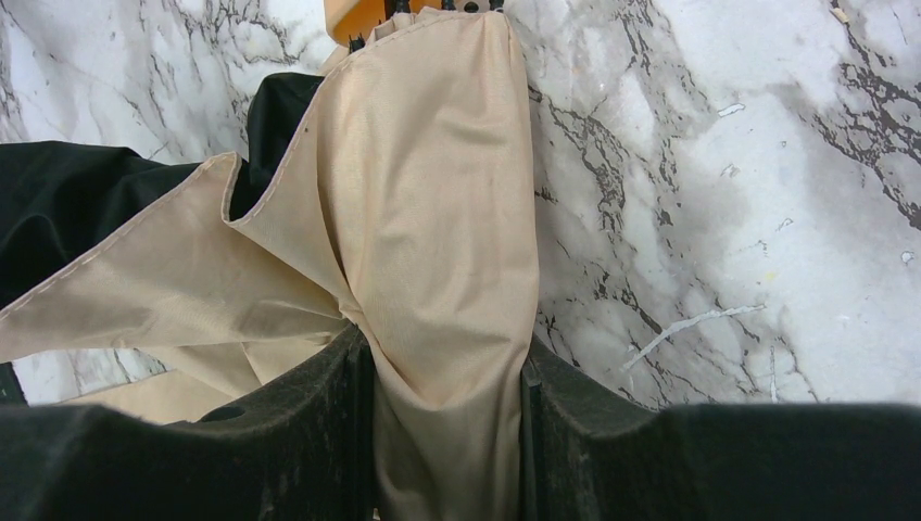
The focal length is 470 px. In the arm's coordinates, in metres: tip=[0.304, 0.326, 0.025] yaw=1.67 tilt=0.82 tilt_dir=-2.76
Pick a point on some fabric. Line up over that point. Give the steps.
Fabric: pixel (381, 239)
Spot straight below the gripper: (460, 313)
Offset right in the picture ≈ 0.000 m
Offset up in the picture ≈ 0.028 m
Picture right, in the arm's axes = (cos(yaw), sin(yaw)) = (cos(1.67), sin(1.67)) = (-0.099, 0.995)
Picture up, in the arm's axes = (-sin(yaw), cos(yaw)) = (-0.995, -0.099)
Move = offset right × picture right + offset up × picture up = 0.000 × (-0.099, 0.995) + 0.028 × (-0.995, -0.099) = (-0.028, -0.003) m
New position = tip + move = (0.304, 0.326) + (-0.028, -0.003) = (0.276, 0.323) m
Distance to move = √((-0.028)² + (-0.003)²) = 0.028 m
Lined up already (within 0.02 m)? 0.028 ≥ 0.02, so no
